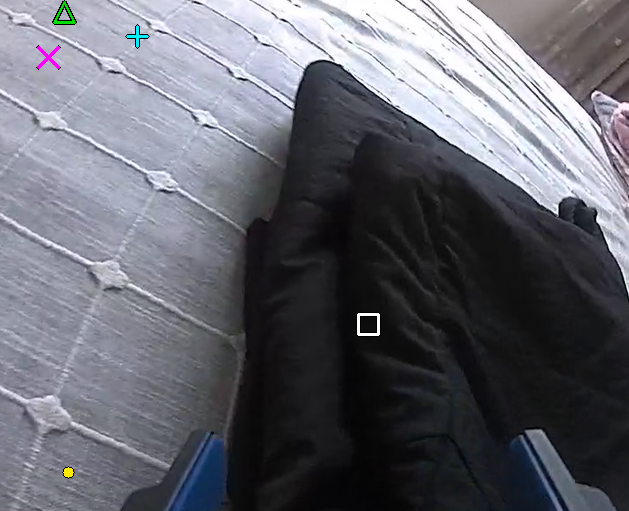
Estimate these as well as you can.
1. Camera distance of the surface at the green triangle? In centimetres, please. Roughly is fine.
Estimated at 30 cm.
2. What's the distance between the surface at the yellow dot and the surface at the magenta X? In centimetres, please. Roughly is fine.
Roughly 23 cm.
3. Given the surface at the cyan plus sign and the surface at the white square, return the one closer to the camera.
The surface at the white square, by the look of it.
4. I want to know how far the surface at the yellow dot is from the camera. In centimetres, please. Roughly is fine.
It's 16 cm away.
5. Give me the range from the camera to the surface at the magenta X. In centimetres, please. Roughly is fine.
That's 27 cm.
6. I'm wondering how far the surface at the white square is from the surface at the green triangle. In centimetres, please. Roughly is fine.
Around 29 cm.
